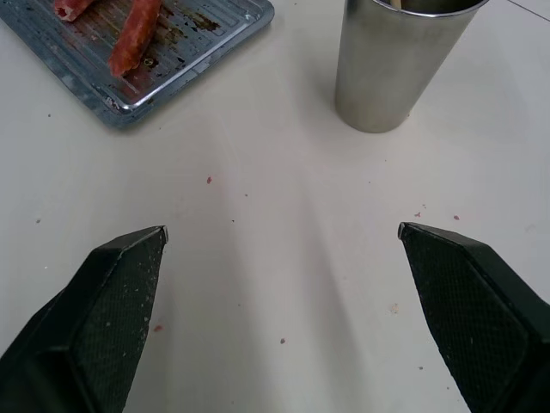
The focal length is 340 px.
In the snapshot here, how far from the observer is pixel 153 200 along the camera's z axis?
201 millimetres

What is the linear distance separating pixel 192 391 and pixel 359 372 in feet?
0.255

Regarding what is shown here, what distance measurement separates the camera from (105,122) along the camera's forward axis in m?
0.212

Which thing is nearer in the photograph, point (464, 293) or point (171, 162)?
point (464, 293)

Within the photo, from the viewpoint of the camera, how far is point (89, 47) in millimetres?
244

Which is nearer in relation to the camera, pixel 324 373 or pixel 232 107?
pixel 324 373

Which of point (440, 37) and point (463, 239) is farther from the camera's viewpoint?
point (440, 37)

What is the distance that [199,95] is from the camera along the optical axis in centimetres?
23.1

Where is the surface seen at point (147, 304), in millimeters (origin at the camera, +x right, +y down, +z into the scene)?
(-32, 25, 86)

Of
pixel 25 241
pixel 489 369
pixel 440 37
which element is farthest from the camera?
pixel 25 241

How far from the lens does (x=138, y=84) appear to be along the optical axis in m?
0.226

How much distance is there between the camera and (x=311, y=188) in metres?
0.201

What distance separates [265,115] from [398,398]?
0.573ft

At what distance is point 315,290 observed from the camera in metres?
0.175

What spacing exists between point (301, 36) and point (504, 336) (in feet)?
0.800

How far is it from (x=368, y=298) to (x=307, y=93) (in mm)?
139

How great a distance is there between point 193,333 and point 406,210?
0.133m

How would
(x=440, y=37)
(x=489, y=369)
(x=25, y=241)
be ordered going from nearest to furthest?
(x=489, y=369) → (x=440, y=37) → (x=25, y=241)

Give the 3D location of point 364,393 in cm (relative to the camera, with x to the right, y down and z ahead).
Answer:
(4.2, 8.5, 15.2)

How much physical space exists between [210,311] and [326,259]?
6.6 centimetres

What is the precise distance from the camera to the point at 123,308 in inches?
2.82

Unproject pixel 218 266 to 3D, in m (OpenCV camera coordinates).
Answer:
(-0.028, 0.032, 0.182)

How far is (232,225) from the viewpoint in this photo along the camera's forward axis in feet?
0.629
